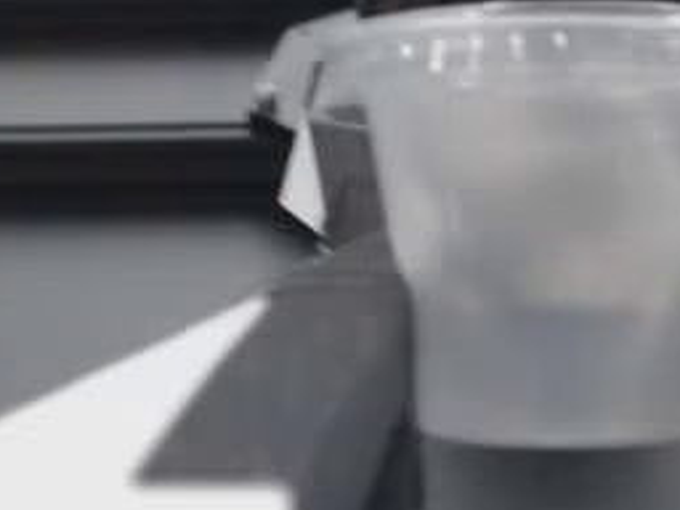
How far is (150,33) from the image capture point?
76.3 centimetres

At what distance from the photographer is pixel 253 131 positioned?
0.608 m

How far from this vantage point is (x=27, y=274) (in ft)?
1.844

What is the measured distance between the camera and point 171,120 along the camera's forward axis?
66.9 centimetres

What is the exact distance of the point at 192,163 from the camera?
0.614 meters

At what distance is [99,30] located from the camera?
771mm

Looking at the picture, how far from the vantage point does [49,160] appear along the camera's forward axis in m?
0.623

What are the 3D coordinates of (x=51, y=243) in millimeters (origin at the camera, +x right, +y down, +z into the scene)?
(-95, -4, 582)

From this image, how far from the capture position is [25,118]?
2.251ft

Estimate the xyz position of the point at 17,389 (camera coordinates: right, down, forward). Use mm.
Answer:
(-90, 38, 498)

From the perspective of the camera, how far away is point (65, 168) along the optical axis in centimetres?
62.2
